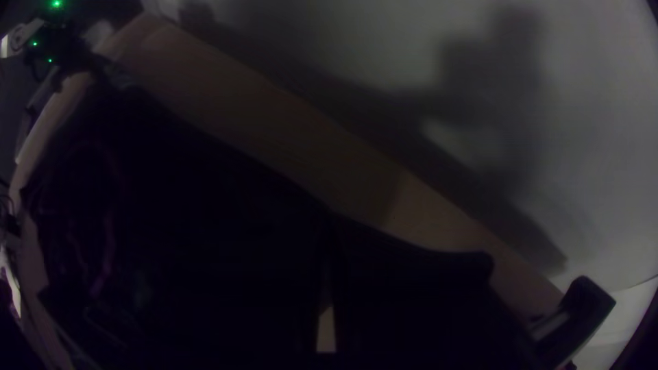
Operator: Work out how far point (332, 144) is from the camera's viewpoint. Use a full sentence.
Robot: Measured from the camera, point (332, 144) is 25.2cm away.
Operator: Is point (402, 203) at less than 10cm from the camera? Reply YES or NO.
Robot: NO
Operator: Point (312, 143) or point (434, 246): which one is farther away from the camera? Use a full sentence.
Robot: Between point (312, 143) and point (434, 246), the one lying at greater depth is point (312, 143).
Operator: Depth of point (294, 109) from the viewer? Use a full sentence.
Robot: Seen from the camera, point (294, 109) lies at a depth of 27.0cm.
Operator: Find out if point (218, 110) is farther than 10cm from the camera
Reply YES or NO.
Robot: YES
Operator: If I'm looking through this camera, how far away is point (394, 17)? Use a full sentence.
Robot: The camera sees point (394, 17) at a depth of 23.6cm.
